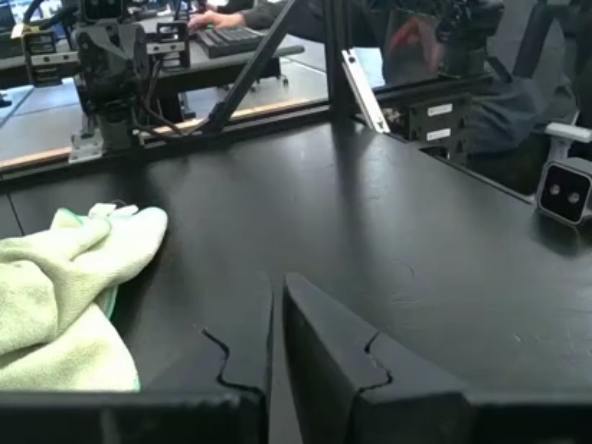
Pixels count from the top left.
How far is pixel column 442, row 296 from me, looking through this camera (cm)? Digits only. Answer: 35.4
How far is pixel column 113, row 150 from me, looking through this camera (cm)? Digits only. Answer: 69.1
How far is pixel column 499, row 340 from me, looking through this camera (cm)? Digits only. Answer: 31.1
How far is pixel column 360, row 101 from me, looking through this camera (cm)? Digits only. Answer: 73.2
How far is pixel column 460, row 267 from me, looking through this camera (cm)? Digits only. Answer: 38.4
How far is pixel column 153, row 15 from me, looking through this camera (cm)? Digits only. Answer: 53.4
